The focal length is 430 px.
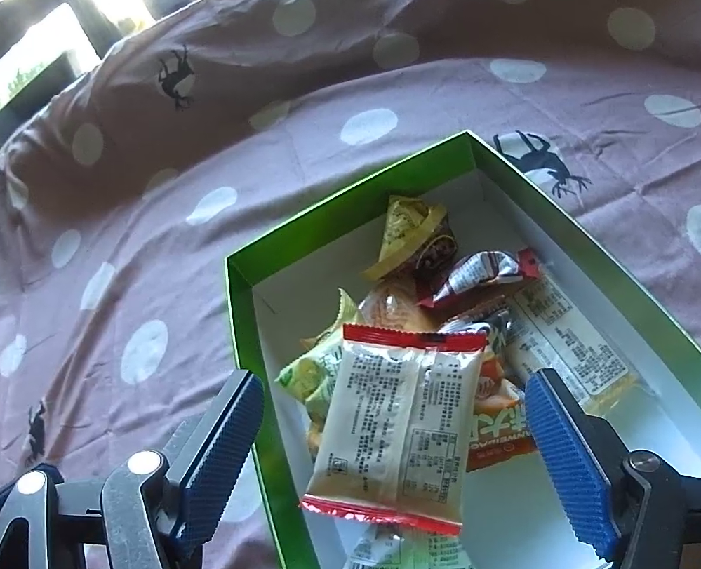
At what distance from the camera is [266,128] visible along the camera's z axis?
558 millimetres

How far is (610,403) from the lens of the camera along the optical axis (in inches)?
7.50

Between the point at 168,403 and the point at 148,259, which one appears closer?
the point at 168,403

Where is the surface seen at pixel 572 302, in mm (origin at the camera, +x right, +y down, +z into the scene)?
(129, 12, 230)

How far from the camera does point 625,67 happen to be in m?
0.399

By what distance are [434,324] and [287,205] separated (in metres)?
0.224

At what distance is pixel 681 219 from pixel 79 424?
22.59 inches

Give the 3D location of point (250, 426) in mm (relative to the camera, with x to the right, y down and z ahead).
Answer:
(-27, 38, 108)

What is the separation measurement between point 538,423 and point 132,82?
2.317 feet

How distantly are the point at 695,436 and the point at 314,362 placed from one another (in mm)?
210

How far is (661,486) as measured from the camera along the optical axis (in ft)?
0.194

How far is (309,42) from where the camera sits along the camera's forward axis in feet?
1.783

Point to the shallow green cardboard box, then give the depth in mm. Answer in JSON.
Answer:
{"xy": [243, 334], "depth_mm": 263}

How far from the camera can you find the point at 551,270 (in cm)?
25.0

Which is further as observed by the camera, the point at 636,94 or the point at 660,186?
the point at 636,94

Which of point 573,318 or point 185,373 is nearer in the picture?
point 573,318

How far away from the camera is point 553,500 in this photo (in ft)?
0.616

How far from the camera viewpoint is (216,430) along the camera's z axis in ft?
0.305
